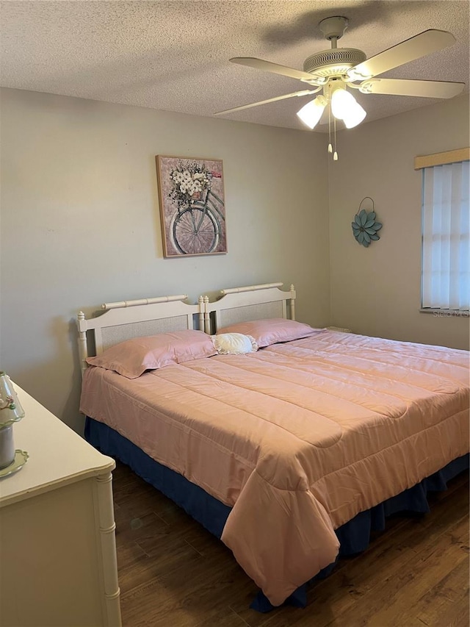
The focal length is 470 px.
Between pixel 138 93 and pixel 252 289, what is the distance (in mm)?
1802

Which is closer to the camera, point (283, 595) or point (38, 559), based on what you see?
point (38, 559)

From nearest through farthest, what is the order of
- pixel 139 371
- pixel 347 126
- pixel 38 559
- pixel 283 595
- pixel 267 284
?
pixel 38 559 < pixel 283 595 < pixel 347 126 < pixel 139 371 < pixel 267 284

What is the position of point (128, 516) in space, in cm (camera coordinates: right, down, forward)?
(-59, 112, 259)

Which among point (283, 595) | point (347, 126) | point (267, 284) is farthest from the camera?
point (267, 284)

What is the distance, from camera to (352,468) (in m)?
2.01

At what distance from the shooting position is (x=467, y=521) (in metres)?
2.42

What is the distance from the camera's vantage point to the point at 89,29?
2172 mm

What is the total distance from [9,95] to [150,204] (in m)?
1.14

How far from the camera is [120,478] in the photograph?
3021 mm

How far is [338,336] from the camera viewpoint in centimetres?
395

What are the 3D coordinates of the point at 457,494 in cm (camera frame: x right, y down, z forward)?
(126, 103, 266)

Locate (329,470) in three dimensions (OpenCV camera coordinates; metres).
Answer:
(0.39, 0.65, 1.93)

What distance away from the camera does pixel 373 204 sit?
436cm

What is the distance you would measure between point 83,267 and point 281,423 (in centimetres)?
196

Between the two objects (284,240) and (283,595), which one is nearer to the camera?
(283,595)

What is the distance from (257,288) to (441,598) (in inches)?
108

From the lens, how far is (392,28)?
234 cm

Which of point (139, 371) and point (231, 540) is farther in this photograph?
point (139, 371)

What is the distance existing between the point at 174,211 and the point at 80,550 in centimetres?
276

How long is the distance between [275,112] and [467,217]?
1742mm

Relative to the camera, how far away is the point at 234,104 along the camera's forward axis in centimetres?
350

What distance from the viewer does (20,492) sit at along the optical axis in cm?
125
